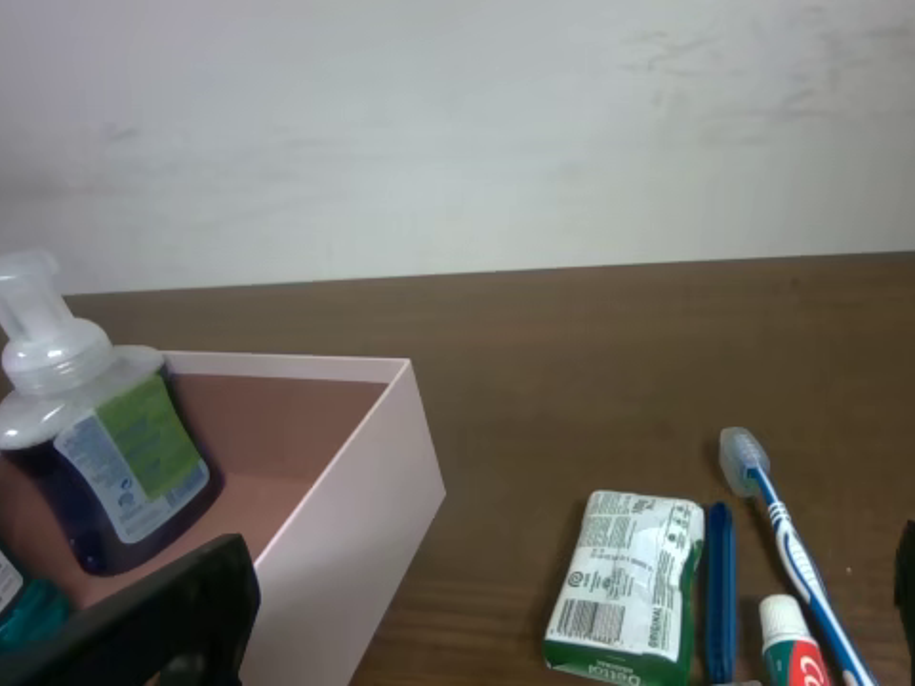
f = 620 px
If the camera pans right, does the toothpaste tube at (792, 648) leave the frame later or earlier than whatever is at the centre right now?
Answer:
later
In a NumPy image array indexed as img[row, col] with row 0 at the top, is the row index of the toothpaste tube at (792, 648) smaller than that of the toothbrush at (744, 460)?
Answer:
no
